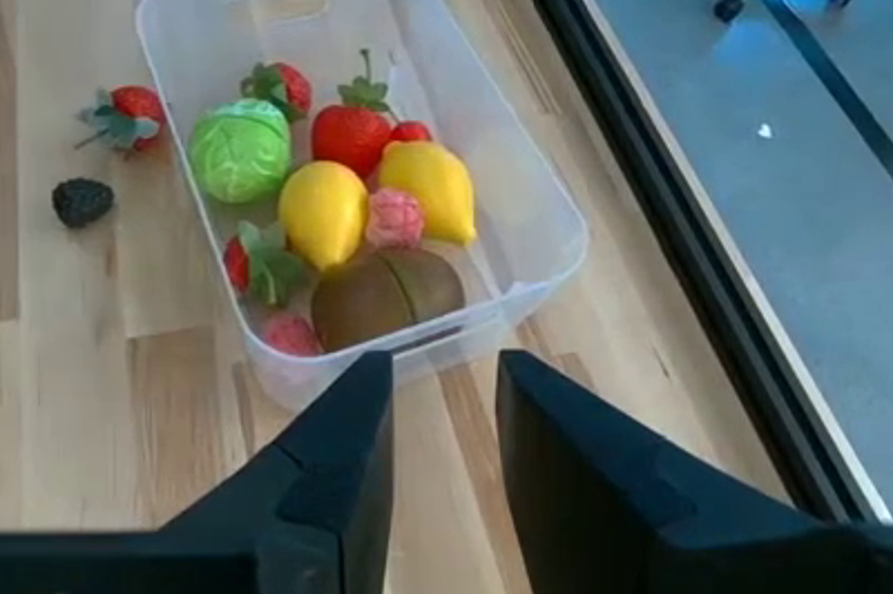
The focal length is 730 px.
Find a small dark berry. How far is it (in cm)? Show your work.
Pixel: (79, 197)
Opposite edges: (56, 213), (109, 186)
Span in the image = sqrt((109 - 56)^2 + (213 - 186)^2) = 59 px
Physical span: about 2.7 cm
Depth = focal length * physical span / span in the image = 730 * 2.7 / 59 = 33.4 cm
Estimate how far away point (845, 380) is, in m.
1.332
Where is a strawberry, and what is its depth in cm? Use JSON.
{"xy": [121, 119], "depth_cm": 35.2}
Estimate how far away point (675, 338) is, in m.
0.356
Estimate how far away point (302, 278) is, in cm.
33.5
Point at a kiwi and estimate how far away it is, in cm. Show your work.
Pixel: (385, 295)
Opposite edges: (312, 315), (451, 267)
Span in the image = sqrt((451 - 312)^2 + (315 - 267)^2) = 147 px
Physical span: about 6.3 cm
Depth = focal length * physical span / span in the image = 730 * 6.3 / 147 = 31.3 cm
